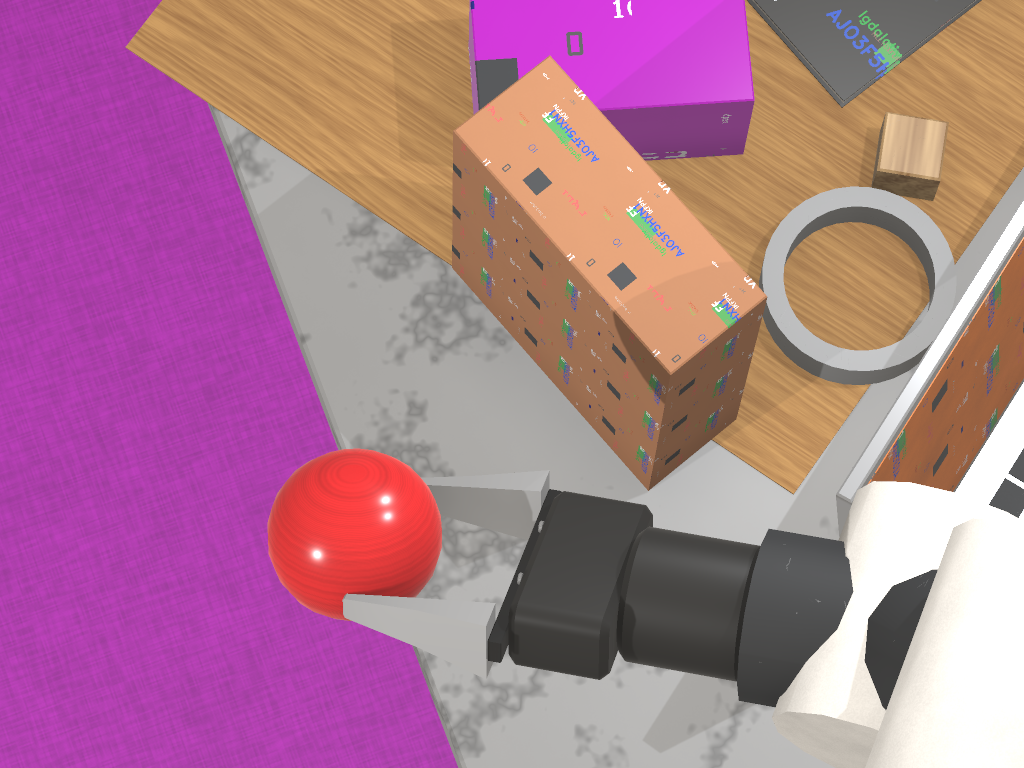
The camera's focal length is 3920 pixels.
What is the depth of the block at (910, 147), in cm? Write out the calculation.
Real size ≈ 4.1 cm
Edge pixels: (903, 195), (916, 117)
Apparent size = √((916 - 903)² + (195 - 117)²) = 79 px
Distance from the camera = focal length × real size / apparent size = 3920 × 4.1 / 79 = 203.4 cm
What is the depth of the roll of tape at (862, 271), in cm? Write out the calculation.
Real size ≈ 10.0 cm
Edge pixels: (802, 367), (907, 201)
Apparent size = √((907 - 802)² + (367 - 201)²) = 196 px
Distance from the camera = focal length × real size / apparent size = 3920 × 10.0 / 196 = 200.0 cm
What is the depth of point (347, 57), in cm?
201.3
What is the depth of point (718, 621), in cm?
158.7
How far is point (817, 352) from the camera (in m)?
1.946
